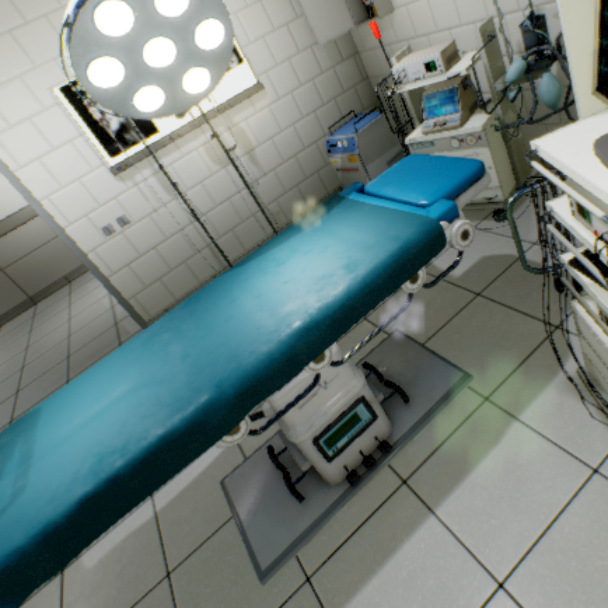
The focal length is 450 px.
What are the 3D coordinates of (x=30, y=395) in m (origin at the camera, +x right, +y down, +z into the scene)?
(-2.39, 0.78, 4.35)

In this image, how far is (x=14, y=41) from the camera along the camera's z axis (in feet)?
10.0

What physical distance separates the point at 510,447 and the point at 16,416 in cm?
401

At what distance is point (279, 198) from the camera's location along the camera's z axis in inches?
166

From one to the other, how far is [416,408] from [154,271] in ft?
8.93

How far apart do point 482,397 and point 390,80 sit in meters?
3.16

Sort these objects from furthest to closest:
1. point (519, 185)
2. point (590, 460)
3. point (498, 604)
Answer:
point (519, 185) > point (590, 460) > point (498, 604)

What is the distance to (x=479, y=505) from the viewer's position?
5.45 ft

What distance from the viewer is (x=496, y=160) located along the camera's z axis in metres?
2.63

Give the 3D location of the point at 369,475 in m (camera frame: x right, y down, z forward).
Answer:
(0.28, 0.71, 1.95)

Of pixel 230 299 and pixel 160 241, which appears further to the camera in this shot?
pixel 160 241

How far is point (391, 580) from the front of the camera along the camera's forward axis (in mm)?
1646

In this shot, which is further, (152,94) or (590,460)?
(152,94)

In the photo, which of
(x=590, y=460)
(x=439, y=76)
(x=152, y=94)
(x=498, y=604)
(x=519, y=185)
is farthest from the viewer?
(x=519, y=185)

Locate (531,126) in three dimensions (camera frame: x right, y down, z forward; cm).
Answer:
(163, -127, 294)

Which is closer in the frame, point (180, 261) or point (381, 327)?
point (381, 327)

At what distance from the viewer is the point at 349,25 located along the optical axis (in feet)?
11.7

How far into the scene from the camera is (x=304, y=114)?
403cm

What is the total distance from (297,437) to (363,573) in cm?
52

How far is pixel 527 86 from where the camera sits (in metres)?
2.75

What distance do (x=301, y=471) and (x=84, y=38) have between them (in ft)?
6.26

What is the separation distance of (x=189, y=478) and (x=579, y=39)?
8.33 ft

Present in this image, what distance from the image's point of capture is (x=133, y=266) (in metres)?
3.89
